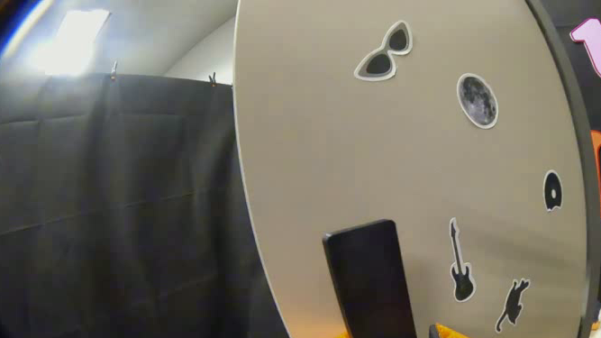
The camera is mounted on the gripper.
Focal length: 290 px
Between the moon at [478, 101] and the surface at [350, 132], how far is it? Round it.
Just about 0.10 m.
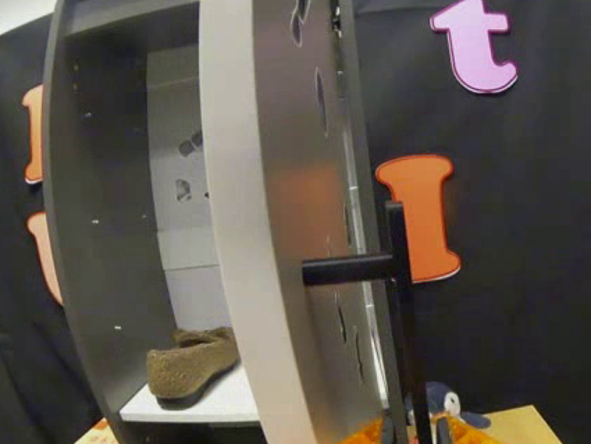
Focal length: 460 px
Between the shoe cabinet at [92, 171] and the white shelf at [210, 409], how far is it? Round it.
Just about 0.38 m.
